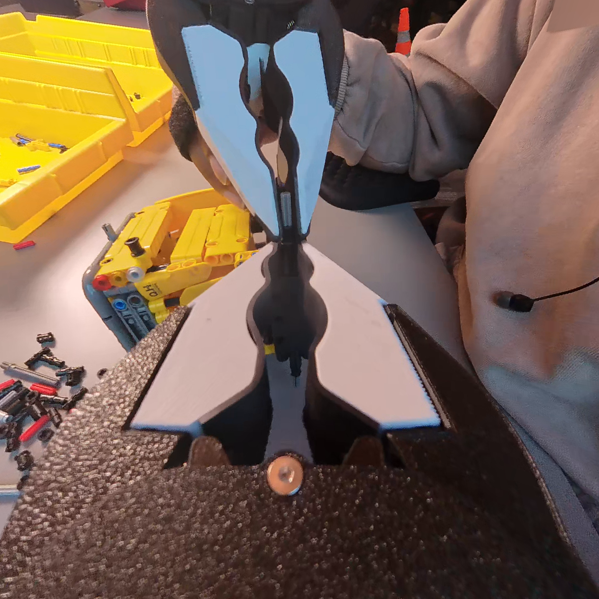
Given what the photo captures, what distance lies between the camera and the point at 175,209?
0.194 meters

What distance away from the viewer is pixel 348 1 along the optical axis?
1.065 metres

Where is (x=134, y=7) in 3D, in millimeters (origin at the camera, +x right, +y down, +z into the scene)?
(-444, -785, 767)

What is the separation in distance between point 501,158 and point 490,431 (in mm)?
250

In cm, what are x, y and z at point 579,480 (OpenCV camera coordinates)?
(17.5, 11.2, 20.5)

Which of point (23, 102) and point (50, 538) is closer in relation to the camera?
point (50, 538)

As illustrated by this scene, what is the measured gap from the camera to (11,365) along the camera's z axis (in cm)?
21.2

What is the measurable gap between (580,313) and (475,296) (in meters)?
0.066

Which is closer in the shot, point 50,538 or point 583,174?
point 50,538

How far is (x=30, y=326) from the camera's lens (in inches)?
9.38

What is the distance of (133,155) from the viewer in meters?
0.416

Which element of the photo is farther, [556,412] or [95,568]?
[556,412]

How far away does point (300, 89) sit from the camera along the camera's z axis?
0.452 feet

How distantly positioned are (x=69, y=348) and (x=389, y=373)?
24.7 centimetres

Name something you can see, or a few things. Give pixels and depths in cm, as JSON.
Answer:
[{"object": "yellow brick model", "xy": [181, 254], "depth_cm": 15.1}, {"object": "grey table", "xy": [5, 290], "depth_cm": 25.6}]

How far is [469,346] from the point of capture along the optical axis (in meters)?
0.256

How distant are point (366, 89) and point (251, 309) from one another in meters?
0.295

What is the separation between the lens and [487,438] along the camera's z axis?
0.065 meters
